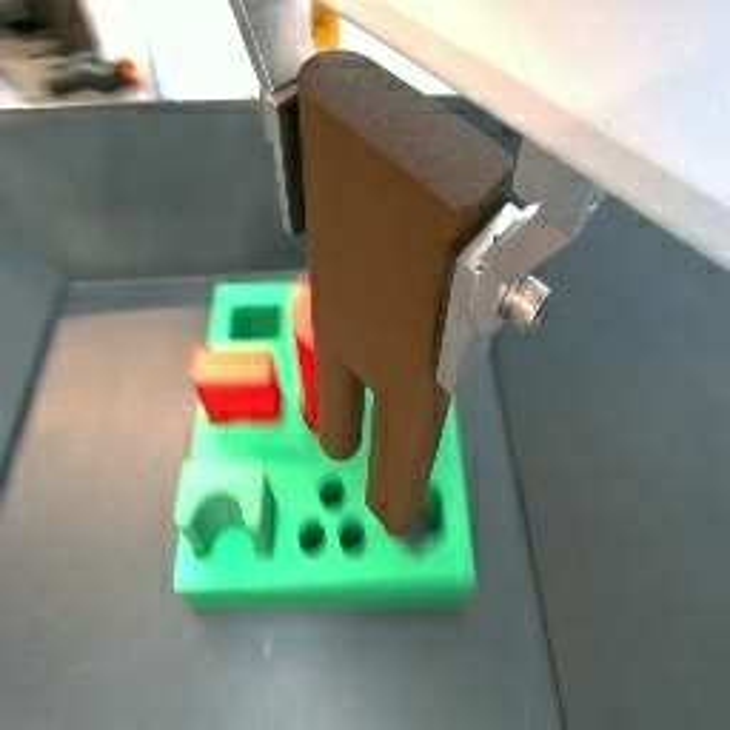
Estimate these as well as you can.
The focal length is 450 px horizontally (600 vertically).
Can you tell me which is farther away, the point at (537, 469) or the point at (374, 694)? Use a full sentence.
Answer:
Comparing the point at (537, 469) with the point at (374, 694), the object at greater depth is the point at (537, 469).
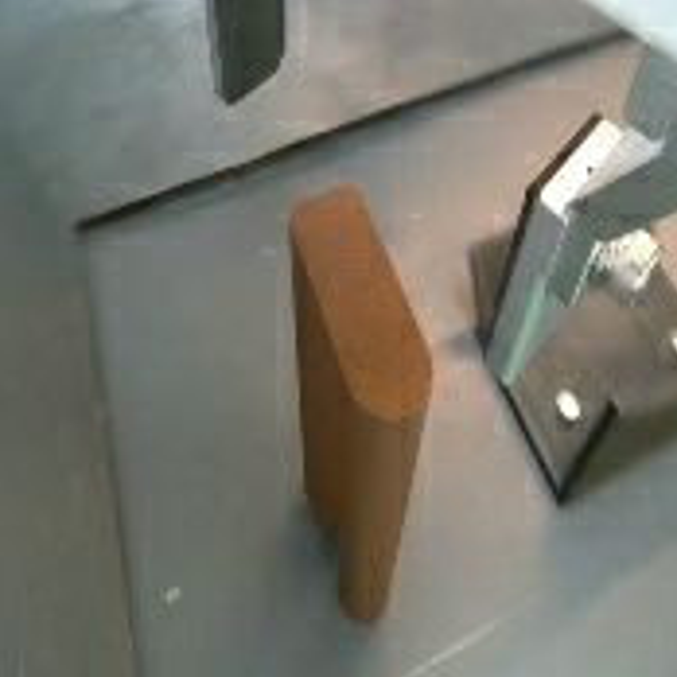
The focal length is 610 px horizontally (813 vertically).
Can you tell me which is farther away, the point at (659, 488) or the point at (250, 157)? Use a full sentence.
Answer:
Comparing the point at (659, 488) with the point at (250, 157), the object at greater depth is the point at (250, 157).
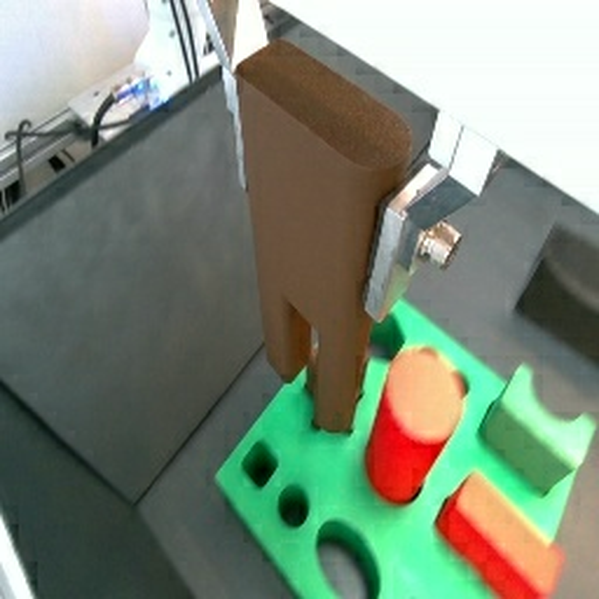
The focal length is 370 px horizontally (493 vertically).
Can you tell me which is farther away, the point at (239, 394) or the point at (436, 476)? Use a full sentence.
Answer:
Comparing the point at (239, 394) with the point at (436, 476), the object at greater depth is the point at (239, 394).
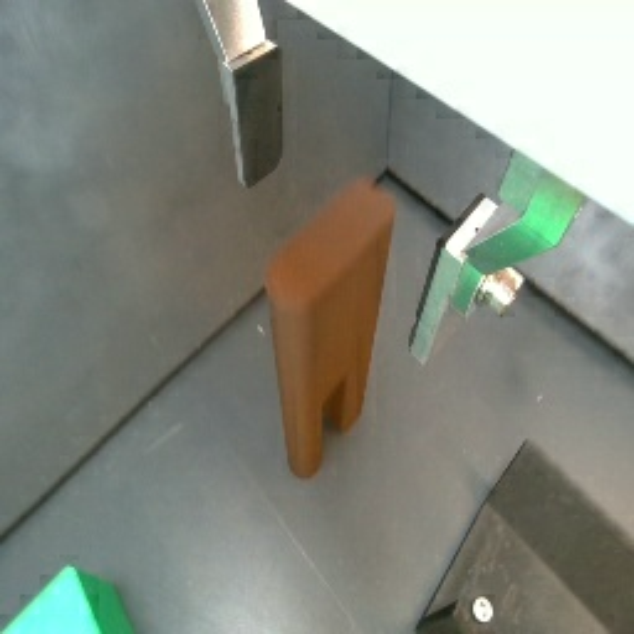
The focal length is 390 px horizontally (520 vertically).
Can you tell me which is farther away, the point at (333, 407) or the point at (387, 313)? Use a full sentence.
Answer:
Comparing the point at (333, 407) with the point at (387, 313), the object at greater depth is the point at (387, 313).
